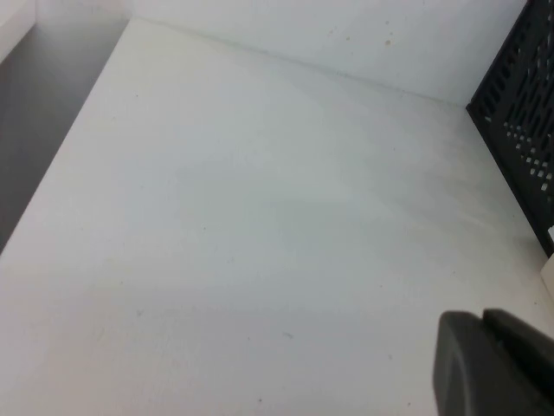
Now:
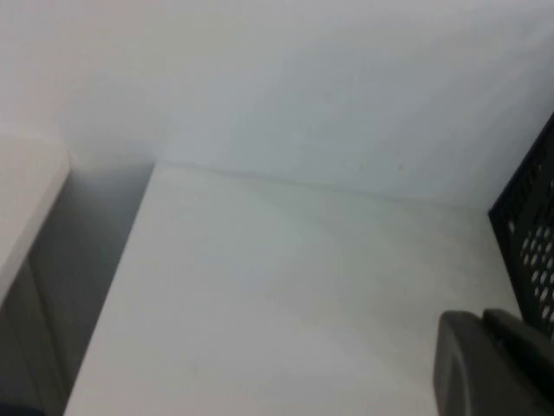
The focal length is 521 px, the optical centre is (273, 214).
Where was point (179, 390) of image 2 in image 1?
[166, 177]
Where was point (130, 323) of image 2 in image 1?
[106, 120]
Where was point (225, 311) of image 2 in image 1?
[212, 128]
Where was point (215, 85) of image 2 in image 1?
out of view
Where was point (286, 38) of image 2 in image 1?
out of view
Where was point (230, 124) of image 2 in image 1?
out of view
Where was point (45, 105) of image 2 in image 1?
out of view
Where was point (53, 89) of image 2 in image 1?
out of view
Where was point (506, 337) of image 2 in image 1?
on the gripper
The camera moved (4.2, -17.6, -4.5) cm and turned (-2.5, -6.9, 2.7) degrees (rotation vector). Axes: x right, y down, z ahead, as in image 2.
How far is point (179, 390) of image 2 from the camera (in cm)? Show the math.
Same point in image 1: (166, 177)
Lens distortion: small
Without the rotation = (166, 177) rotated by (2.5, 6.9, -2.7) degrees = (228, 158)
Disparity in y = 158 - 390 = -232 px
Pixels from centre = 158 - 214 = -56 px
Depth = (focal length * move down - pixels from centre * move ahead) / disparity = (521 * (-17.6) - (-56) * (-4.5)) / (-232) = (-9169.6 - 252) / (-232) = -9421.6 / (-232) = 40.6 cm
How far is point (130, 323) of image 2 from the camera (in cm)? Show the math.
Same point in image 1: (106, 120)
Lens distortion: small
Without the rotation = (106, 120) rotated by (2.5, 6.9, -2.7) degrees = (167, 106)
Disparity in y = 106 - 323 = -217 px
Pixels from centre = 106 - 214 = -108 px
Depth = (focal length * move down - pixels from centre * move ahead) / disparity = (521 * (-17.6) - (-108) * (-4.5)) / (-217) = (-9169.6 - 486) / (-217) = -9655.6 / (-217) = 44.5 cm
